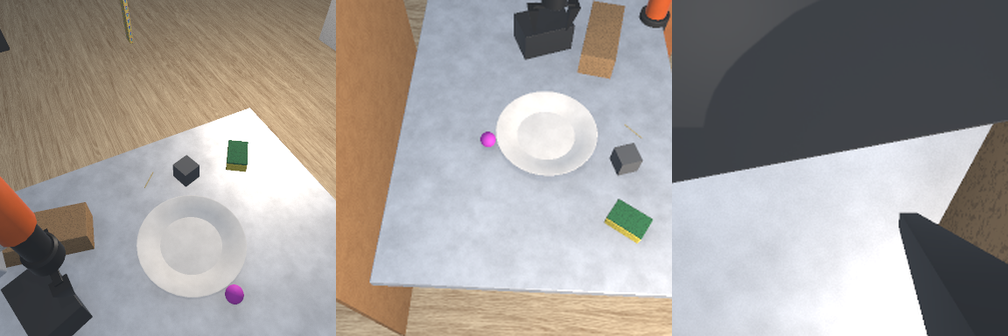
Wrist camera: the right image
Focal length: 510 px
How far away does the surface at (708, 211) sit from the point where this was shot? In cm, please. approximately 24.7 cm
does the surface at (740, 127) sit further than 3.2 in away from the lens yes
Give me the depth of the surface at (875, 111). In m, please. approximately 0.137 m
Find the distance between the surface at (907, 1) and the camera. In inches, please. approximately 4.9 in
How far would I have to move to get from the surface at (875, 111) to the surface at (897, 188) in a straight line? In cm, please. approximately 11.3 cm
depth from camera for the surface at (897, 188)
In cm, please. approximately 24.6 cm
